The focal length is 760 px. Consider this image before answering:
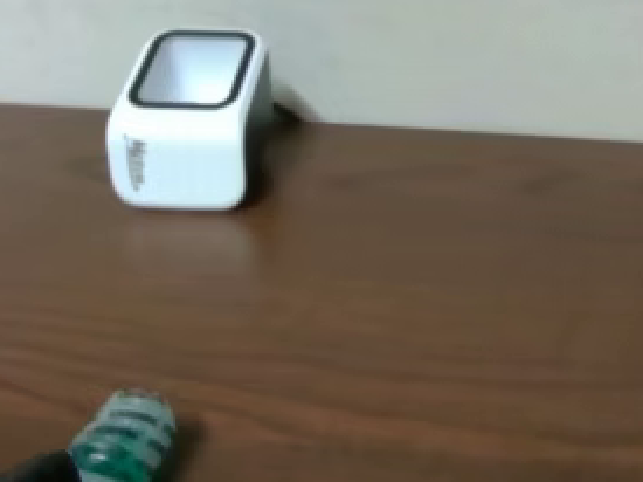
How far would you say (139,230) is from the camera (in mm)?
495

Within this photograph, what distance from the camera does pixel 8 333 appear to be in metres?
0.413

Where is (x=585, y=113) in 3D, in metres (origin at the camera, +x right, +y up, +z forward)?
(0.200, 0.097, 0.552)

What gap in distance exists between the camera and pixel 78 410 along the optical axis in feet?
1.179

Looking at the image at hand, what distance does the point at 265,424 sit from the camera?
0.341 metres

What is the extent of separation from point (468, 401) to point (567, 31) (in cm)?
31.1

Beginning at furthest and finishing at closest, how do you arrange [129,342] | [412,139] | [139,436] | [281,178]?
1. [412,139]
2. [281,178]
3. [129,342]
4. [139,436]

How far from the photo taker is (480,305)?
0.404 meters

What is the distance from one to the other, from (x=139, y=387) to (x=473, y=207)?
0.239 meters

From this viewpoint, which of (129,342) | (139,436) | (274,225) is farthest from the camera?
(274,225)

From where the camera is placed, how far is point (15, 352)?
400mm

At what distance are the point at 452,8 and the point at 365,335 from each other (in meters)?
0.275

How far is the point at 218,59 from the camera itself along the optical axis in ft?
1.718

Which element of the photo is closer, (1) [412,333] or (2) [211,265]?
(1) [412,333]

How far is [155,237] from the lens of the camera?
485 millimetres

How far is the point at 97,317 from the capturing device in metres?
0.420

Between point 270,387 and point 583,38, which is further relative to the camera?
point 583,38

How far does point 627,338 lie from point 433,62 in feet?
0.917

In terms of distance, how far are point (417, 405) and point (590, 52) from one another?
0.319 m

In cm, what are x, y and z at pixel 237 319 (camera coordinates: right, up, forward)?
(-4.2, -4.1, 40.8)

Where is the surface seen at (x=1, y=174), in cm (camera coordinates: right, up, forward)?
(-21.9, 4.7, 57.5)

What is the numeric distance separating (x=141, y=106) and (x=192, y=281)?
0.124 meters

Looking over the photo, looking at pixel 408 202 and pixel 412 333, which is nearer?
pixel 412 333
